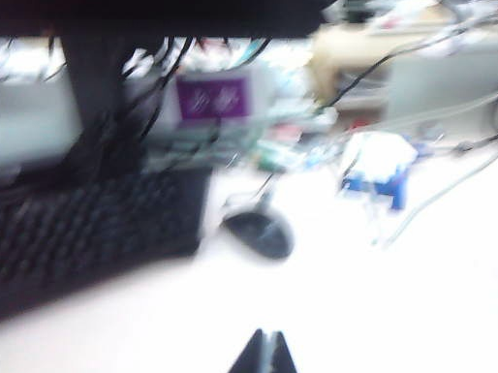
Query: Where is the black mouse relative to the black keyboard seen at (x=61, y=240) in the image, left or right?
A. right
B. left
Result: A
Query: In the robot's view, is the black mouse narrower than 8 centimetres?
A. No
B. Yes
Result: B
